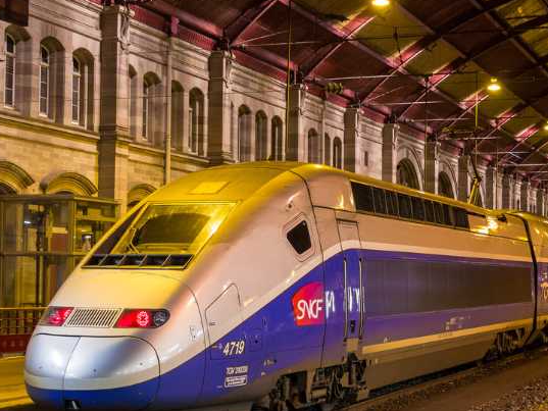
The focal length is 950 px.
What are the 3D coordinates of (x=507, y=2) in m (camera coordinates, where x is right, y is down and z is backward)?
(10.37, -9.01, -42.01)

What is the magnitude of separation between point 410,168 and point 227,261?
45.1 metres

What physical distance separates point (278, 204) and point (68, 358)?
335 cm

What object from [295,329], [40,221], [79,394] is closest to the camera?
[79,394]

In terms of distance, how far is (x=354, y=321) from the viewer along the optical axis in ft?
43.5

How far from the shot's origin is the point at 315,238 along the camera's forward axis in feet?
40.2

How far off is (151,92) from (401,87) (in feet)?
61.7

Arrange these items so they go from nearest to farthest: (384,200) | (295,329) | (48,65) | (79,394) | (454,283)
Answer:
(79,394)
(295,329)
(384,200)
(454,283)
(48,65)

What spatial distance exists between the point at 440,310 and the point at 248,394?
716 cm

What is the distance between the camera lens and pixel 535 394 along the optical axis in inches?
662

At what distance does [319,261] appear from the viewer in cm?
1223

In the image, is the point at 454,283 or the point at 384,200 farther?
the point at 454,283

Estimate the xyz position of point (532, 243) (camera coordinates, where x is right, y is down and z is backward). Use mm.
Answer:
(6605, 963, -23992)

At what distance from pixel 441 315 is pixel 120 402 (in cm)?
896

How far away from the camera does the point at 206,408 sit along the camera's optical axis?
34.0 feet

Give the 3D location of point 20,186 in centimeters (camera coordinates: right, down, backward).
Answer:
(-727, -55, -2741)

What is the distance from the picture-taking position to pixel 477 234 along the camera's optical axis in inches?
764

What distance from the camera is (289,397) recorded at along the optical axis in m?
11.9

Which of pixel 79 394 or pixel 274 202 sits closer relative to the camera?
pixel 79 394

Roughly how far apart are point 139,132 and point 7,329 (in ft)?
37.4

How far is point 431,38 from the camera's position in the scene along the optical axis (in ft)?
142

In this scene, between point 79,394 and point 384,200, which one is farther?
point 384,200

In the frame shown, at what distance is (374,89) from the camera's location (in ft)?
154
